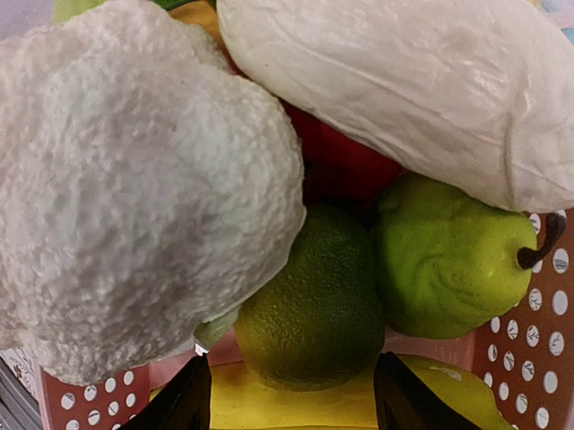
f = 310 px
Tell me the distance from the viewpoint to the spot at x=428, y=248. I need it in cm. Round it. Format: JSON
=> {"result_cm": 9}
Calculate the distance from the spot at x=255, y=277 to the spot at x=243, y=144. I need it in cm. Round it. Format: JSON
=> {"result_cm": 3}
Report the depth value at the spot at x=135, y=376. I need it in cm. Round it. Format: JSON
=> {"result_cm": 15}
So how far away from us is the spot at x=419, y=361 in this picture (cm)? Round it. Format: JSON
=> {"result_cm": 12}
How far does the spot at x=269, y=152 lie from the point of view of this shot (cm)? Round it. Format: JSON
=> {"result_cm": 6}
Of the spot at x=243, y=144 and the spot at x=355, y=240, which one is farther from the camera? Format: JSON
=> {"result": "spot at x=355, y=240"}
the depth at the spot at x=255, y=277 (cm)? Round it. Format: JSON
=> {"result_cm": 7}
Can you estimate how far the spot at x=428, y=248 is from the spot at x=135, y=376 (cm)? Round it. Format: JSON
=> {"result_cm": 17}
